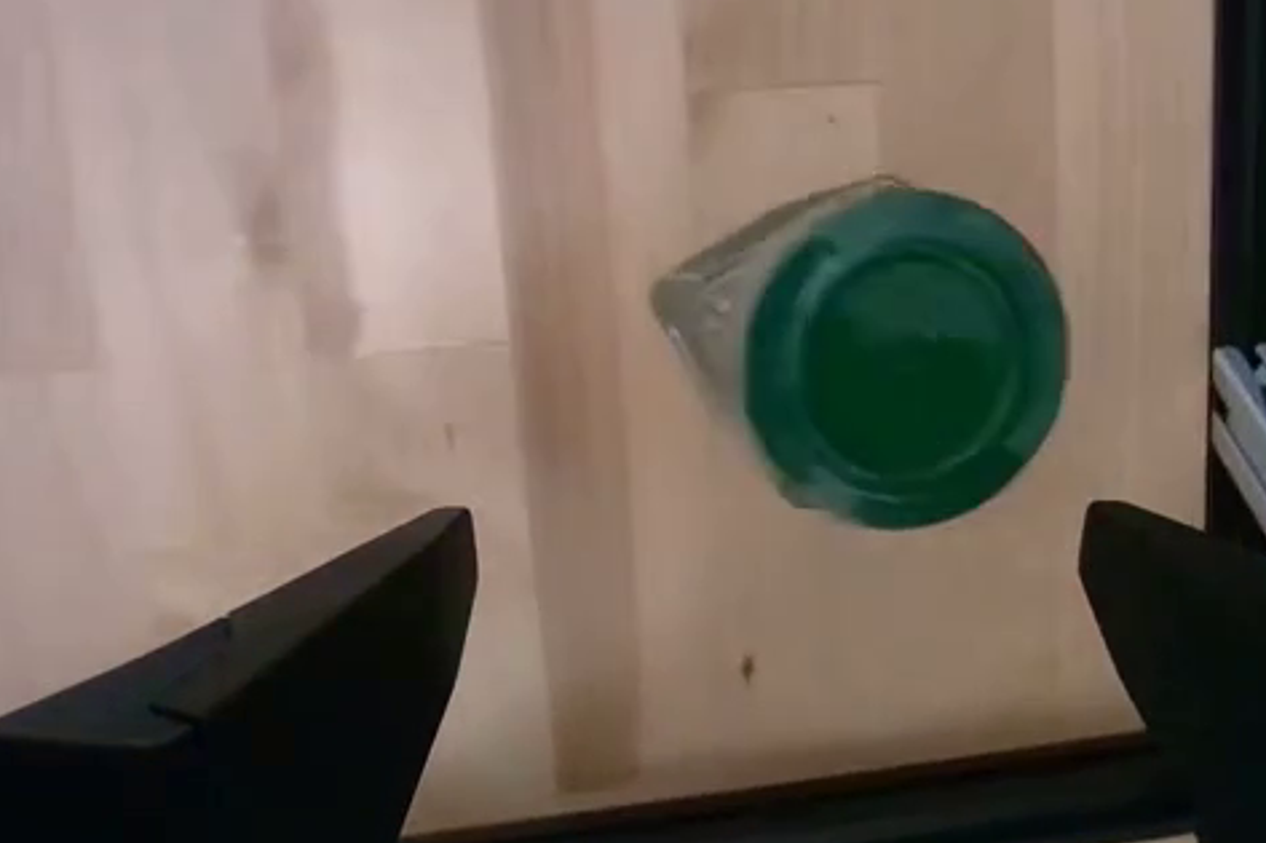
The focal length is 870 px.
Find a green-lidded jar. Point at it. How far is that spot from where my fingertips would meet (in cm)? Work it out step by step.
Where the fingertips would meet: at (767, 553), depth ≈ 11.0 cm
Green-lidded jar: at (868, 319), depth ≈ 11.0 cm
Forward = object depth − fingertip depth = 11.0 − 11.0 = 0.0 cm
Right of the fingertips ≈ 1.3 cm
Down from the fingertips ≈ -2.9 cm
Straight-line distance = √(forward² + right² + down²) = √(0.0² + 1.3² + (-2.9)²) = 3.2 cm
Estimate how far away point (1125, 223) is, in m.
0.227
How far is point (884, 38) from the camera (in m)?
0.212
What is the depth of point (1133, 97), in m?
0.222
